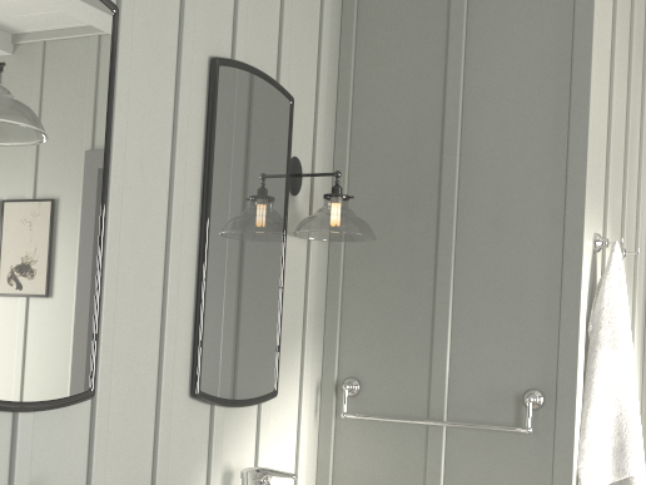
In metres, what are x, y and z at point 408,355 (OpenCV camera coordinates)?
(0.25, 0.33, 3.21)

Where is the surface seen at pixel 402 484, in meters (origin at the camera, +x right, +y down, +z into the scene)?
(0.23, 0.70, 3.17)

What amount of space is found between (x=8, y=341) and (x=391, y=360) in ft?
4.69

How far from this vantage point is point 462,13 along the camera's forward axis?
325 centimetres

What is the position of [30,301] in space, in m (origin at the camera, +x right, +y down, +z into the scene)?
(-0.56, 0.11, 2.11)

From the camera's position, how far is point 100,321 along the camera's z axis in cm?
232

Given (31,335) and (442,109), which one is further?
(442,109)

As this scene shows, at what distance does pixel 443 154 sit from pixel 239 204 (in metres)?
0.70

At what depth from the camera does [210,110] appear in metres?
2.71

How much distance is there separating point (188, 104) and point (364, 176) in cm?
85

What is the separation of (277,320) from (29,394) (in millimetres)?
1017

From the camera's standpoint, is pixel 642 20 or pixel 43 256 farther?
pixel 642 20

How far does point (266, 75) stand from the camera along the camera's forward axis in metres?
2.95

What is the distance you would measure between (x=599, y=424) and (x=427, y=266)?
0.65 meters

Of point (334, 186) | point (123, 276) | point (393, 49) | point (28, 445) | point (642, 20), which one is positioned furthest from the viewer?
point (642, 20)

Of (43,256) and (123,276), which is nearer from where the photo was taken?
(43,256)

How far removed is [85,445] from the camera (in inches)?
89.9

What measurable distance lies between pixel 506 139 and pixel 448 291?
45cm

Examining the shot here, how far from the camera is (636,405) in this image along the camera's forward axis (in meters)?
3.09

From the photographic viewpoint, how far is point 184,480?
2626 mm

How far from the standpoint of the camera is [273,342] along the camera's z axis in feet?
9.83

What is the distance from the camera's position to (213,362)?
2.71 metres

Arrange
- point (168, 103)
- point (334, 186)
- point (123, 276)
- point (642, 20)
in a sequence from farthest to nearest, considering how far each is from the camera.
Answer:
point (642, 20), point (334, 186), point (168, 103), point (123, 276)
